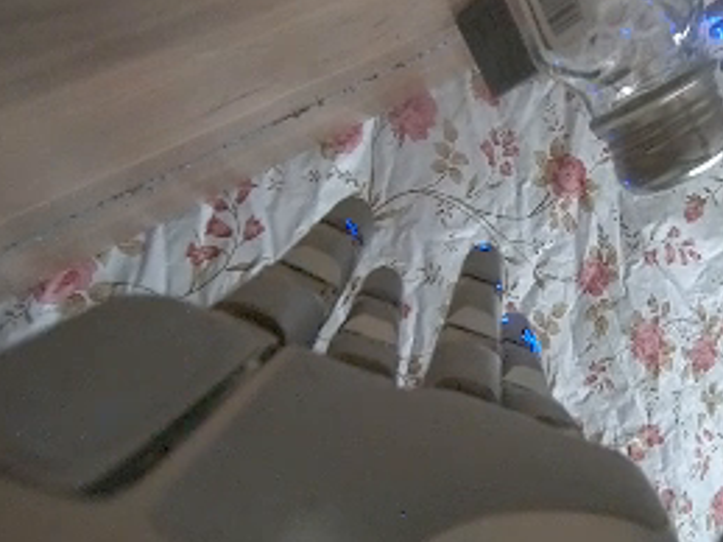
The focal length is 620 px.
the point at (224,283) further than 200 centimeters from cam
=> No
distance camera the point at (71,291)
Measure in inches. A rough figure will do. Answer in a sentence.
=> The range from the camera to the point at (71,291) is 27 inches.
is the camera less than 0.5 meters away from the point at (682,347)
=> No
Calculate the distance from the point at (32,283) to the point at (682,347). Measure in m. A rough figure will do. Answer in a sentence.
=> distance from the point at (32,283) to the point at (682,347) is roughly 0.73 meters
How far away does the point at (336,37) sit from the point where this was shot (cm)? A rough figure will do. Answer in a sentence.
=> Along the camera's viewing axis, the point at (336,37) is 31 centimeters out.
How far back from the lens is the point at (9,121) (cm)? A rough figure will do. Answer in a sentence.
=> The point at (9,121) is at a depth of 22 centimeters.
